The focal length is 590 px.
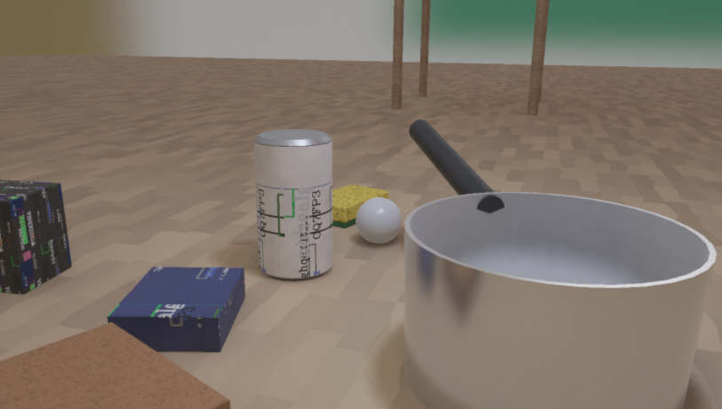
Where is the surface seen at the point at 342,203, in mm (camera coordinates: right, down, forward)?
(-20, -1, 655)

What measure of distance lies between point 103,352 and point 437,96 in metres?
1.889

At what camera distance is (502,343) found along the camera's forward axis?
0.287 m

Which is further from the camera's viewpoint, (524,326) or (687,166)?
(687,166)

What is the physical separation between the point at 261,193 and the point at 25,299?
0.203m

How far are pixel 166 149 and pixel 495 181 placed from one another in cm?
60.0

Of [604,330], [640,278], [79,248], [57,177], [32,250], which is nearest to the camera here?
[604,330]

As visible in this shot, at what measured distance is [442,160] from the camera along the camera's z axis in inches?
19.37

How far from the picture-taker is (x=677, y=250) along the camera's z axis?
359 millimetres

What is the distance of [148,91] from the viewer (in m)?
2.176

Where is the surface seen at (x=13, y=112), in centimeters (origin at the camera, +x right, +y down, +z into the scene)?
(-91.5, -24.1, 156.5)

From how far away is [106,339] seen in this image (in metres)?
0.340

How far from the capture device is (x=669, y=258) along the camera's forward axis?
0.366 meters

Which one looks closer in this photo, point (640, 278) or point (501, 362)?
point (501, 362)

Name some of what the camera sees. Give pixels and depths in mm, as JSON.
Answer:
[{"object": "box", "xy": [182, 308], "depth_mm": 396}, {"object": "ball", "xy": [379, 220], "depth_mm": 576}, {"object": "pot", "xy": [542, 326], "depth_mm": 276}, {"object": "can", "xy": [294, 203], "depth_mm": 485}]

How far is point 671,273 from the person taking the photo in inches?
14.34

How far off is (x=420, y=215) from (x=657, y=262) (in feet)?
0.501

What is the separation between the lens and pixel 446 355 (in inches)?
12.28
